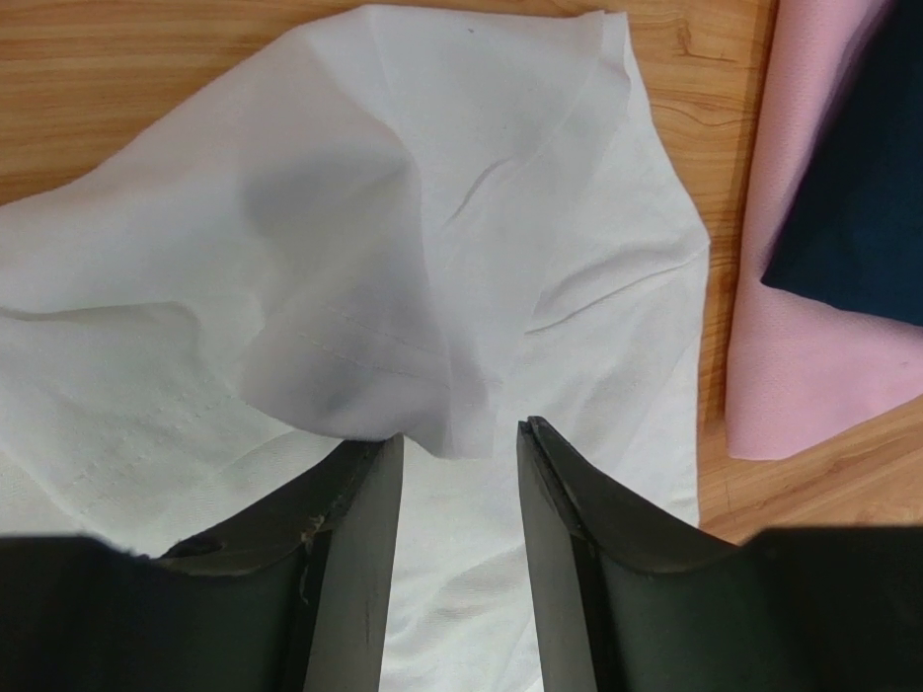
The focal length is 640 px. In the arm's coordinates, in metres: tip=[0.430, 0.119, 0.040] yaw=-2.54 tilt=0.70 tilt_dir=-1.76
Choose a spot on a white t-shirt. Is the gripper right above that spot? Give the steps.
White t-shirt: at (282, 297)
Going straight down, the gripper lands at: (415, 391)
Error right in the picture ~ -0.035 m
Error up in the picture ~ 0.036 m
Picture right, in the arm's axes = (cos(yaw), sin(yaw)) = (cos(-2.54), sin(-2.54)) = (-0.824, -0.566)
Picture up, in the arm's axes = (-sin(yaw), cos(yaw)) = (0.566, -0.824)
Move = error right * picture right + error up * picture up = -0.035 * (-0.824, -0.566) + 0.036 * (0.566, -0.824) = (0.049, -0.010) m
New position = tip + move = (0.430, 0.119) + (0.049, -0.010) = (0.479, 0.109) m
Length of the move = sqrt(0.049**2 + (-0.010)**2) = 0.050 m
Lined up (within 0.02 m)? 0.050 >= 0.02, so no
